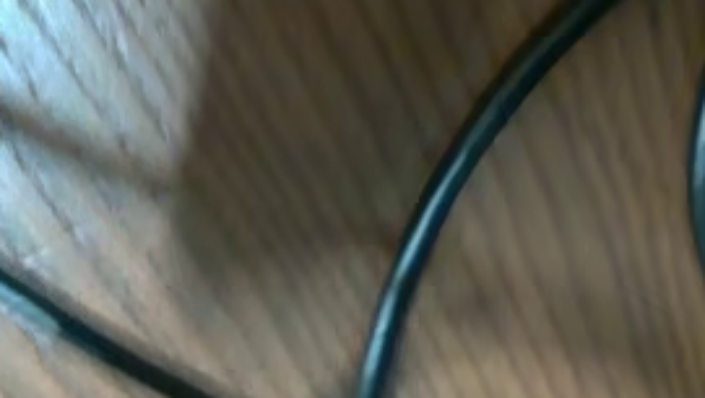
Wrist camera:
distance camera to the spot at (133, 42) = 10 centimeters
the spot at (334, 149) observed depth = 11 centimeters
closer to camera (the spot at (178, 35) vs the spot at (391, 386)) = the spot at (178, 35)
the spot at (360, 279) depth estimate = 12 centimeters
